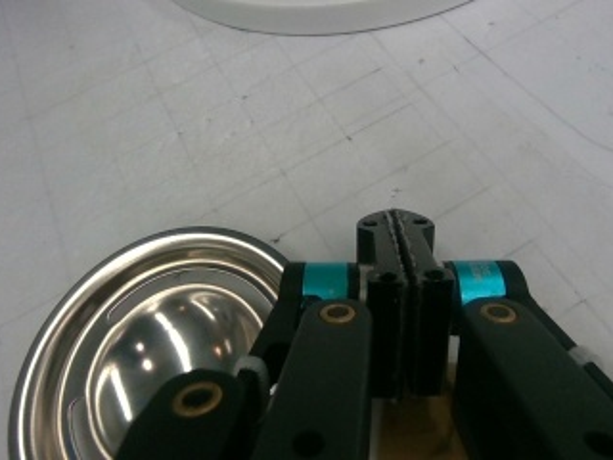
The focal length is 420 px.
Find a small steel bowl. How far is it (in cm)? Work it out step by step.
Pixel: (161, 317)
Edge pixels: (9, 431), (264, 244)
Size in the image = √((264 - 9)² + (431 - 244)²) = 316 px
Actual size ≈ 7.9 cm
Depth = focal length × actual size / size in the image = 420 × 7.9 / 316 = 10.5 cm
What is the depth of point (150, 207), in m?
0.132
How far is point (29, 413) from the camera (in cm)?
10.5
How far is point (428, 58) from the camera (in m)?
0.143
